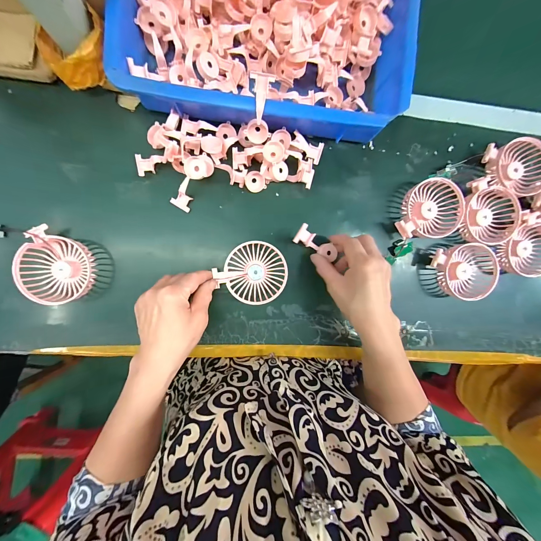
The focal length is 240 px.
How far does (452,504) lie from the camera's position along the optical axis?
7.63 inches

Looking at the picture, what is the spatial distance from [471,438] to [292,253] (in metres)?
1.623

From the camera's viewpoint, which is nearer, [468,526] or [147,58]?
[468,526]

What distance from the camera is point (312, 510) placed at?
0.166 m

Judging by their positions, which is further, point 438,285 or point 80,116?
point 438,285

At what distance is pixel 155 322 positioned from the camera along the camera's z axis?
0.266 metres

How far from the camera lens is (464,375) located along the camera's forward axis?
2.050 feet

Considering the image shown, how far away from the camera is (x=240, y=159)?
34.2 centimetres

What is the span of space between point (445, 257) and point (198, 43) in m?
0.458

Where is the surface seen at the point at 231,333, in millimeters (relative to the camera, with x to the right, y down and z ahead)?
(-60, 98, 371)

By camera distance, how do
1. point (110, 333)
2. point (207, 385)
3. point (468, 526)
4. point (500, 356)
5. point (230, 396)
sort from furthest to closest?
point (500, 356) → point (110, 333) → point (207, 385) → point (230, 396) → point (468, 526)

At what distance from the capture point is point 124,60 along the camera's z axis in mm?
285

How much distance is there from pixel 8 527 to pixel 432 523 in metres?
0.994

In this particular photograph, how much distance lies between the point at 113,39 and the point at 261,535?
489 mm

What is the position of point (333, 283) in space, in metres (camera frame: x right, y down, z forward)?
(0.083, 0.018, 0.316)

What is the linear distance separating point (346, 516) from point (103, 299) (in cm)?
38.2

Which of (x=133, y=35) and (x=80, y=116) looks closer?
(x=133, y=35)

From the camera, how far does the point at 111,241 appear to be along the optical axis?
0.351m

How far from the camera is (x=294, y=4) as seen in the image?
11.71 inches

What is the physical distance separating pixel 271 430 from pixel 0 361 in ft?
2.558

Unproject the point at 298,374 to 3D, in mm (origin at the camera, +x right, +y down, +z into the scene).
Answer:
(39, 144, 333)

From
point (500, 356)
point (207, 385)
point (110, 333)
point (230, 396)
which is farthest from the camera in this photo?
point (500, 356)

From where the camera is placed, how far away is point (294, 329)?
38.2 cm
